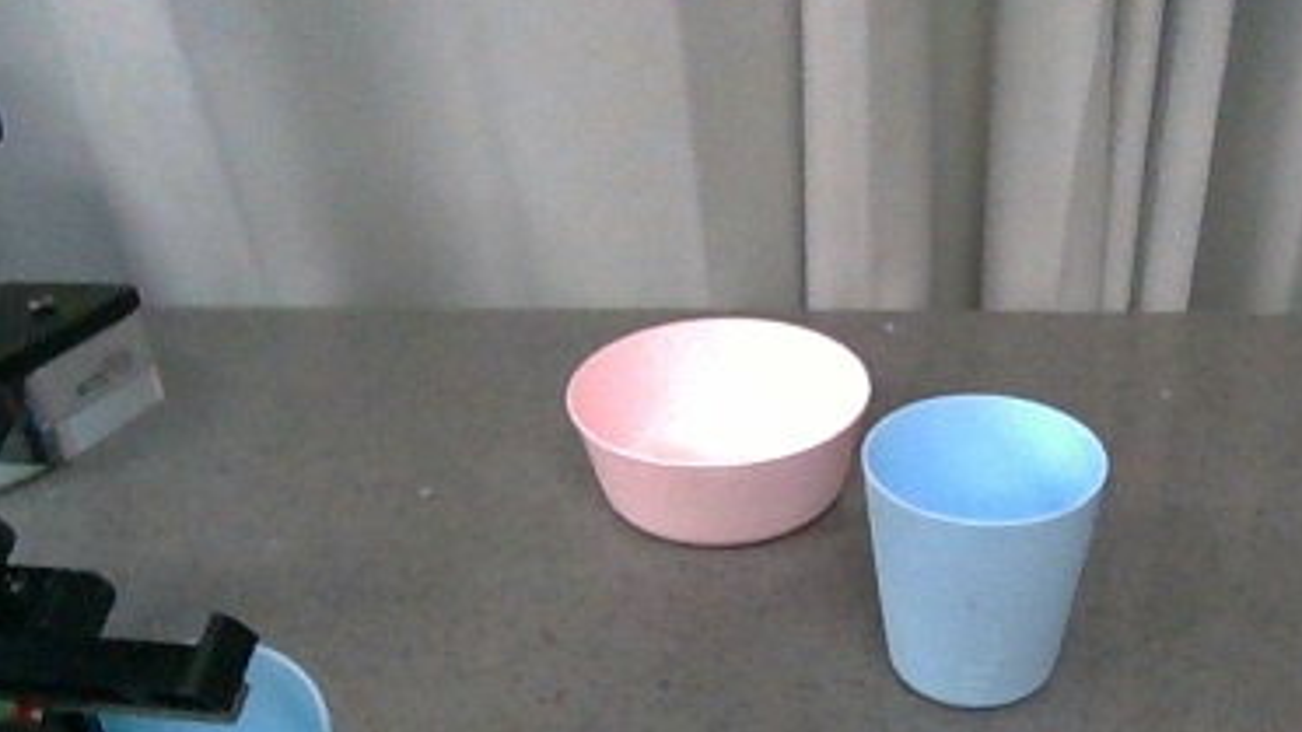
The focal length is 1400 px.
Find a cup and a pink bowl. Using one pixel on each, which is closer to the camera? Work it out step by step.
Cup: at (981, 478), depth ≈ 48.7 cm
Pink bowl: at (715, 425), depth ≈ 61.9 cm
Depths: 48.7 < 61.9
Answer: cup
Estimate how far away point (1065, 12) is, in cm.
63.4
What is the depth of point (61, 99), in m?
0.706
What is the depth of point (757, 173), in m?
0.702
